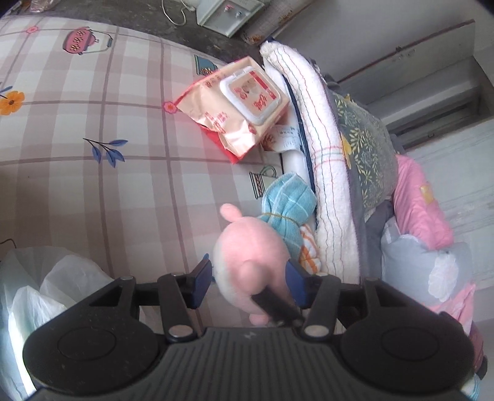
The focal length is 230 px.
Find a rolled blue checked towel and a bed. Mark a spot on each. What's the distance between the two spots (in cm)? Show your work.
Rolled blue checked towel: at (286, 210), depth ≈ 30.4 cm
Bed: at (92, 130), depth ≈ 19.2 cm
Difference in the image plane ≈ 23.1 cm
Depth difference = 30.4 - 19.2 = 11.2 cm
Total distance = √(difference in the image plane² + depth difference²) = √(23.1² + 11.2²) = 25.7 cm
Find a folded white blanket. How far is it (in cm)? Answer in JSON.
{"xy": [327, 172], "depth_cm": 34.7}
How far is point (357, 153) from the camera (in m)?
0.42
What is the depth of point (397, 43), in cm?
137.0
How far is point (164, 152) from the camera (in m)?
0.24
